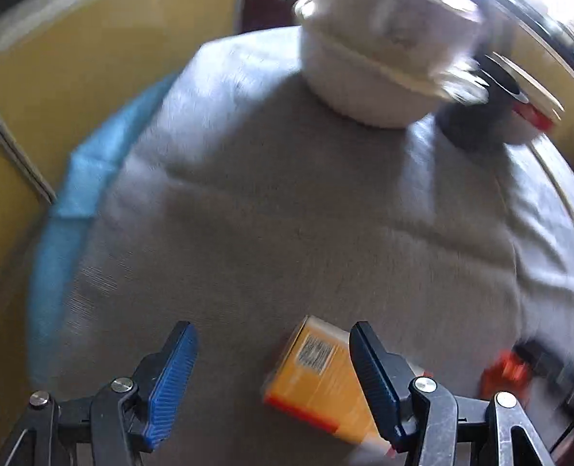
Question: How much distance lies between the orange cardboard carton near 322,385 and the point at 38,199, point to point in inches? A rough figure will do. Tell me briefly.
Answer: 14 inches or so.

Question: Which is the far one, the orange cardboard carton near 322,385 or the point at 38,199? Tell me briefly.
Answer: That's the point at 38,199.

Question: Range to the point at 483,250 in inches? A rough figure will do. Tell me briefly.
Answer: It's 9 inches away.

Question: Find the distance between the point at 227,258 and the point at 101,245. (Unit: inches) A rough figure will do. Tell me briefly.
Answer: 3 inches

